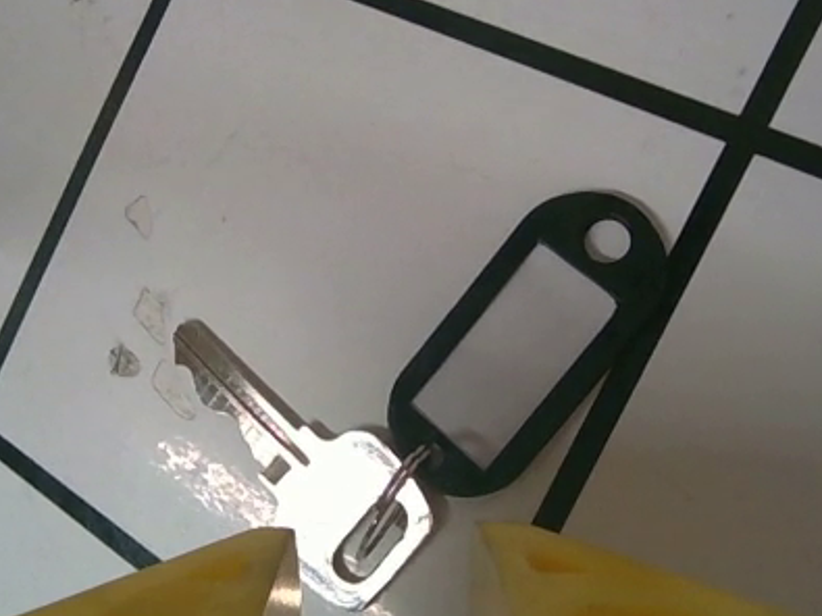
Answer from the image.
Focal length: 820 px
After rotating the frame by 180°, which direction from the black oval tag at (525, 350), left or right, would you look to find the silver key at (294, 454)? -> Right.
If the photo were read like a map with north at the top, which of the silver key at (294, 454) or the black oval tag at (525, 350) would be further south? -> The silver key.
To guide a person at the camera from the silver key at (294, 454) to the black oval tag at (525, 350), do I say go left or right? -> Right.
